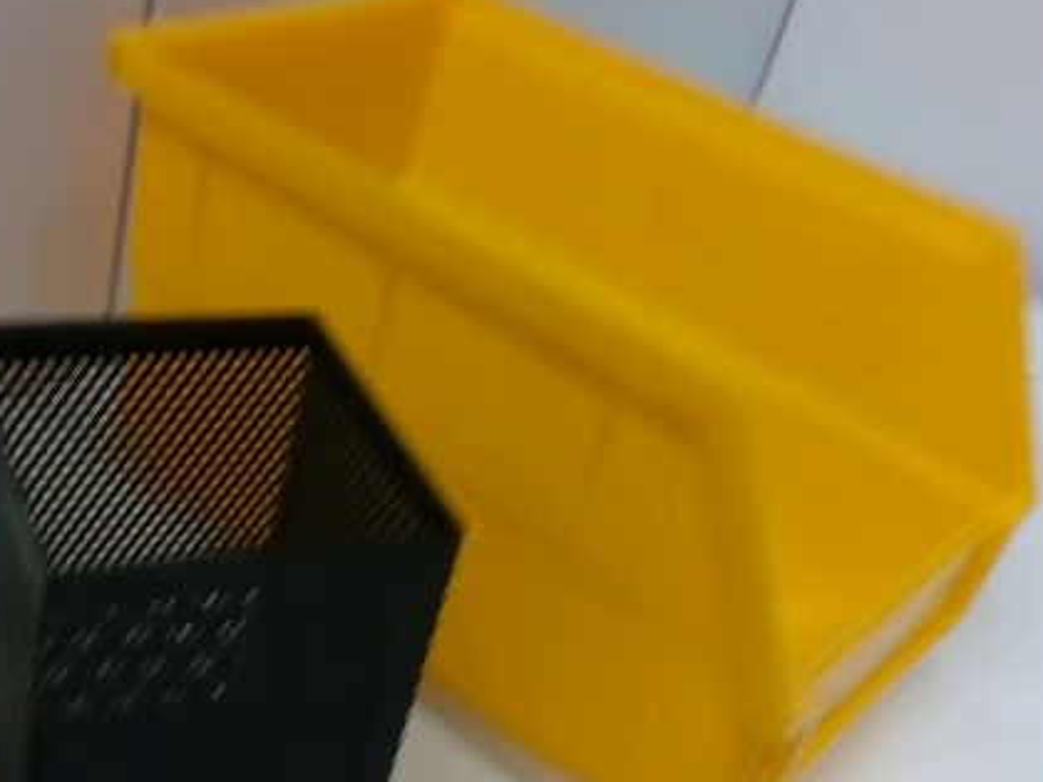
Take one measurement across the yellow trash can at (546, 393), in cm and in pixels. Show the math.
Real size ≈ 23.6 cm
Edge pixels: (138, 209), (978, 588)
Size in pixels = sqrt((978 - 138)^2 + (588 - 209)^2) = 922 px
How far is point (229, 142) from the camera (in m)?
0.35
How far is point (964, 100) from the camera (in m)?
0.67
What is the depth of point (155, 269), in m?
0.40
